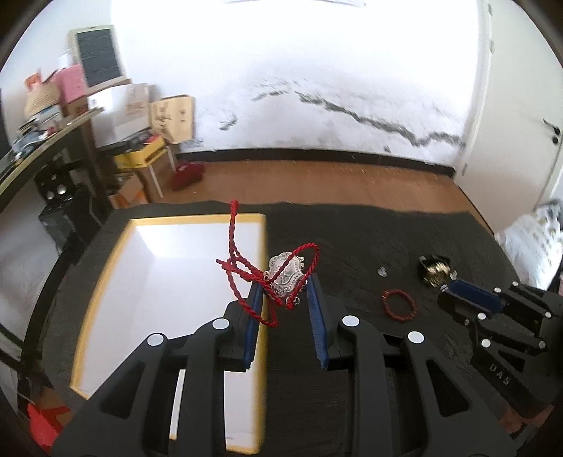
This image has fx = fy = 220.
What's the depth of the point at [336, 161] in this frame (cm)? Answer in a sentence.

The estimated depth of the point at [336, 161] from the camera is 157 centimetres.

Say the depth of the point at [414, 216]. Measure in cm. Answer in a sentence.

The point at [414, 216] appears at a camera distance of 48 centimetres.

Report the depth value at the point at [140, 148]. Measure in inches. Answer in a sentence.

Measured from the camera, the point at [140, 148] is 39 inches away.

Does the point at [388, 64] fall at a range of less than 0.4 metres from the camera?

No

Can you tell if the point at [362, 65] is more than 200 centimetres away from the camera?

No

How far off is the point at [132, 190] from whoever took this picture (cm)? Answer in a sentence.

The point at [132, 190] lies at roughly 99 centimetres from the camera.

